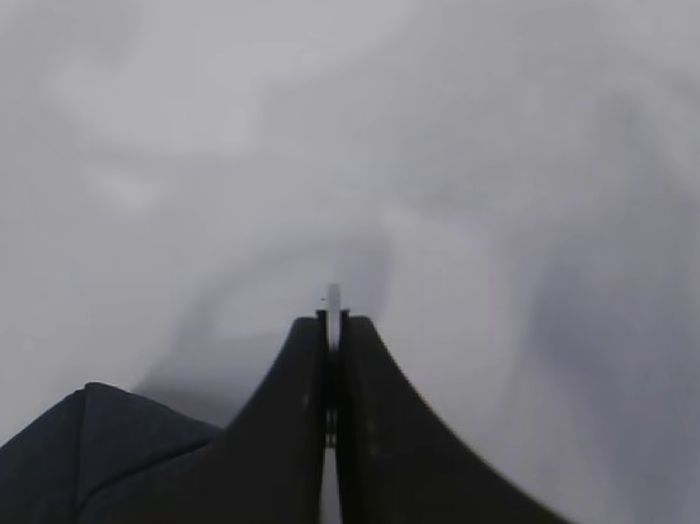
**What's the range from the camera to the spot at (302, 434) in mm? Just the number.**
79

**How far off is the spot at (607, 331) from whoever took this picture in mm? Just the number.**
239

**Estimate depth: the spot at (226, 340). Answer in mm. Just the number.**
251

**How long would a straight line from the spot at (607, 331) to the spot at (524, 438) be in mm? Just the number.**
51

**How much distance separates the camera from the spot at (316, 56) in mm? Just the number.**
279

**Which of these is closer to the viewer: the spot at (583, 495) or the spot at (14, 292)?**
spot at (583, 495)

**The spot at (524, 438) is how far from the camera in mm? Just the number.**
232

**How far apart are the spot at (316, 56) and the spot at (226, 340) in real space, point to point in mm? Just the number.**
133

